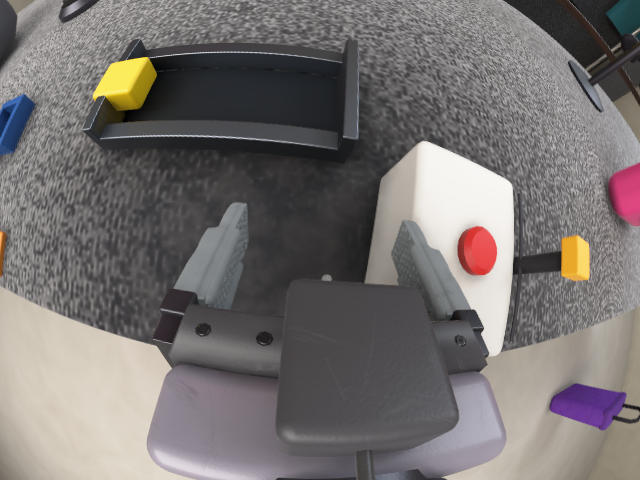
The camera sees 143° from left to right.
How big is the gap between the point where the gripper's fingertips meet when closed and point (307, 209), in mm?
94

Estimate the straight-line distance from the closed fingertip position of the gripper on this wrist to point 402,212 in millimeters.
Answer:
68

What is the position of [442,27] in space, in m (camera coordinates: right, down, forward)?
(0.247, -0.428, 0.351)

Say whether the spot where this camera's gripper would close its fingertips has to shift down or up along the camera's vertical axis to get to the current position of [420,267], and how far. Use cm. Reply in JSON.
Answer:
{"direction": "down", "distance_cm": 2.0}

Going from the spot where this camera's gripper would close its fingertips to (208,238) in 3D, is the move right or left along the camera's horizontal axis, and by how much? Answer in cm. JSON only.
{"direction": "left", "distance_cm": 5.5}

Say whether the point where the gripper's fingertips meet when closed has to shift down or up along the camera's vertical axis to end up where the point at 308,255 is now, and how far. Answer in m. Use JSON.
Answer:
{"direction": "down", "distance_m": 0.021}

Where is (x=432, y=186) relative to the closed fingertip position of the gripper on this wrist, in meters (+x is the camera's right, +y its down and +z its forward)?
(0.078, -0.032, 0.010)

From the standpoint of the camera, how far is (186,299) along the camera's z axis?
0.266 ft

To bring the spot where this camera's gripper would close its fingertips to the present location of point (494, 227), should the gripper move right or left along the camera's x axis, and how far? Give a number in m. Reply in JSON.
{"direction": "right", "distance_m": 0.138}

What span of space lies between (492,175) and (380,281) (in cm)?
13.6

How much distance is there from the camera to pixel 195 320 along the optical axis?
6.6 centimetres

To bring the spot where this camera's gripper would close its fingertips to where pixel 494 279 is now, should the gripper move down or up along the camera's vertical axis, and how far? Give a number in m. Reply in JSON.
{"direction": "down", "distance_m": 0.037}

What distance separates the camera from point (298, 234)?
0.243 m

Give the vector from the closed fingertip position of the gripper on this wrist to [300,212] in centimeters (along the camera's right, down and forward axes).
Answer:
(-2.1, -2.0, 8.9)

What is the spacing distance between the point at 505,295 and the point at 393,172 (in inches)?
5.73

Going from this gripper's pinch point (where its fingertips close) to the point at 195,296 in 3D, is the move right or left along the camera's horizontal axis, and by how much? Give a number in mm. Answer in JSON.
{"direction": "left", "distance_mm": 48}

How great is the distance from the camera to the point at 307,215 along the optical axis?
0.247 m

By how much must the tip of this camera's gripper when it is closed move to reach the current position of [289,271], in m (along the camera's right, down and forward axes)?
(-0.031, 0.035, 0.078)

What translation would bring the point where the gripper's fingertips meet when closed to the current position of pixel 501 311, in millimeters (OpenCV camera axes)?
(143, 63, 7)

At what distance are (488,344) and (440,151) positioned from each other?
0.155 metres
